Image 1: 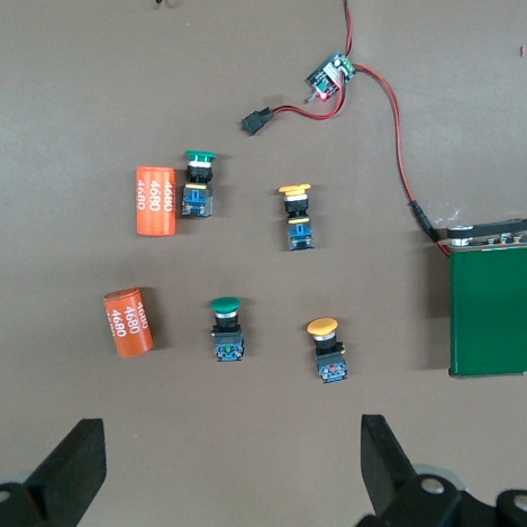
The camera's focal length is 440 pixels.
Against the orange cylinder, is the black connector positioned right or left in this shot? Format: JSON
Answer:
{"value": "right"}
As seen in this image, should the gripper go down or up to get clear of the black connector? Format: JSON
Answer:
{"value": "down"}
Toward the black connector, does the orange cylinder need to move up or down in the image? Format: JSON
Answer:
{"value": "up"}
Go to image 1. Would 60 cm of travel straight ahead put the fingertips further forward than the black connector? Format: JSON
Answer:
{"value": true}
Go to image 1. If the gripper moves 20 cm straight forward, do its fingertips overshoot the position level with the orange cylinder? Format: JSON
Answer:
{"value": false}
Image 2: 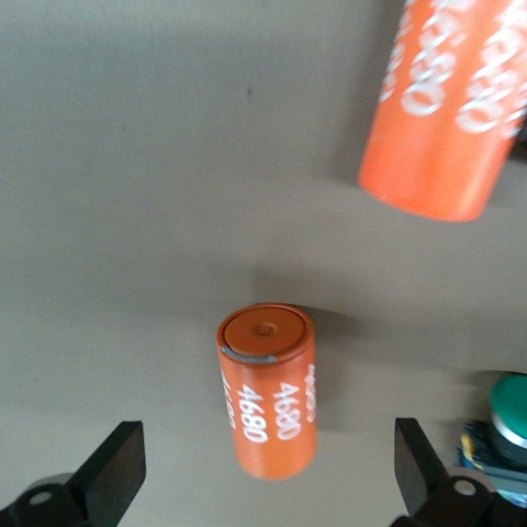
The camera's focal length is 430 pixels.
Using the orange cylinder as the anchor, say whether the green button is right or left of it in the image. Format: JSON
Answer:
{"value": "right"}
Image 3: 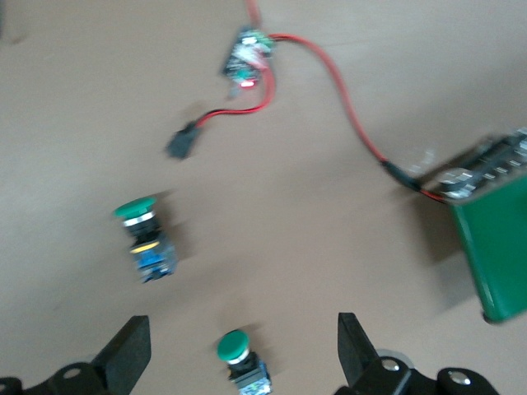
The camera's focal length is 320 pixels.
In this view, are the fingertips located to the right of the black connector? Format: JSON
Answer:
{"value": true}
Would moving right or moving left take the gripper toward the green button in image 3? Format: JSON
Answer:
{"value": "left"}
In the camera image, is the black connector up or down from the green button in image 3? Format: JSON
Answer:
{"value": "up"}
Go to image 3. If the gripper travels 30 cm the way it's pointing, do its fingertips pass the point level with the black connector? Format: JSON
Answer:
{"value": true}
